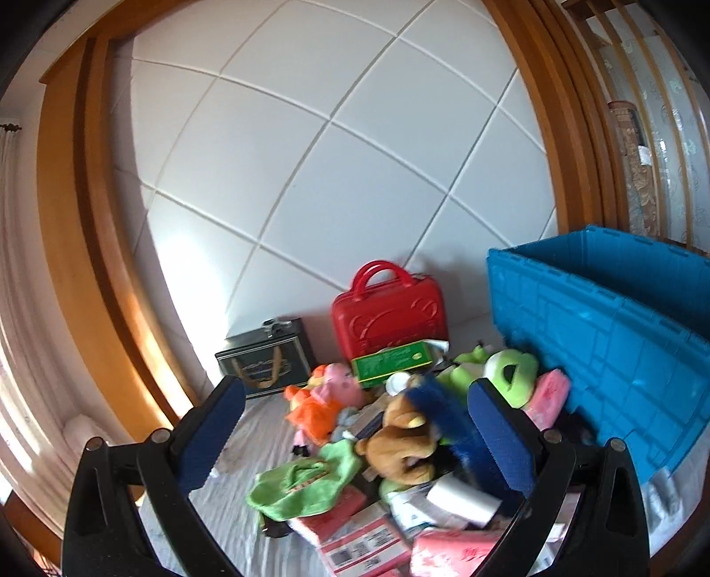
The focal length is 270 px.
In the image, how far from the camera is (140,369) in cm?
68.1

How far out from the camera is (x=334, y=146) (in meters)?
0.688

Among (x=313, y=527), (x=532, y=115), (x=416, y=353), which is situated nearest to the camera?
(x=313, y=527)

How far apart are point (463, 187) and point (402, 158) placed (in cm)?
21.7

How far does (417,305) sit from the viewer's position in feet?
2.192

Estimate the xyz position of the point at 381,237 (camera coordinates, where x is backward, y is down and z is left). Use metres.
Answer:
(-0.784, -0.185, -0.082)

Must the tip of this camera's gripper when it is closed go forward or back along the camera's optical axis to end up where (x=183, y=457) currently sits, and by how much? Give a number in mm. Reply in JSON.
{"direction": "back", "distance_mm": 72}

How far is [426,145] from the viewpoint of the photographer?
708 millimetres

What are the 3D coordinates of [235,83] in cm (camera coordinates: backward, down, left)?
(-57.9, -66.5, 36.2)

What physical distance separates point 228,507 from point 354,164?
0.913 metres

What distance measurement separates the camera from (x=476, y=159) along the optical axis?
28.75 inches

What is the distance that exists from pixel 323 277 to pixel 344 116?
19.31 inches

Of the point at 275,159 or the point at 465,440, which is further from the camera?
the point at 275,159

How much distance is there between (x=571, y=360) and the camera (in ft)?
1.063

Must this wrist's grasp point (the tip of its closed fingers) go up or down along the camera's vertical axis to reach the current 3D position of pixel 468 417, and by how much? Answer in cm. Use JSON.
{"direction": "down", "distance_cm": 14.3}

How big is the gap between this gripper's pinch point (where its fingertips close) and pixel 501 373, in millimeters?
359

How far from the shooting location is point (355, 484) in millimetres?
396

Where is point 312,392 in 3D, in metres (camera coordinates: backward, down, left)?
(-0.558, 0.197, 0.088)

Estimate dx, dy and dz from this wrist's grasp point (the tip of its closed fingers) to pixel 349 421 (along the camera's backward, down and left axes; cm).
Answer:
(-36.7, 20.3, 0.8)

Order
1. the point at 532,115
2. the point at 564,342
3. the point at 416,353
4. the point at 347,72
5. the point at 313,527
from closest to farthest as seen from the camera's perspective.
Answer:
the point at 313,527, the point at 564,342, the point at 416,353, the point at 347,72, the point at 532,115

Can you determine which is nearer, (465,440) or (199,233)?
(465,440)

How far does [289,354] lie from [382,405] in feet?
1.073

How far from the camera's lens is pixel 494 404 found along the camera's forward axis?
8.5 centimetres

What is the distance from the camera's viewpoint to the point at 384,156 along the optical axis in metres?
0.710

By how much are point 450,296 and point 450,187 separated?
1.153 ft

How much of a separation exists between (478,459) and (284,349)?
1.852 ft

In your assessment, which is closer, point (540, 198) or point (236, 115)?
point (236, 115)
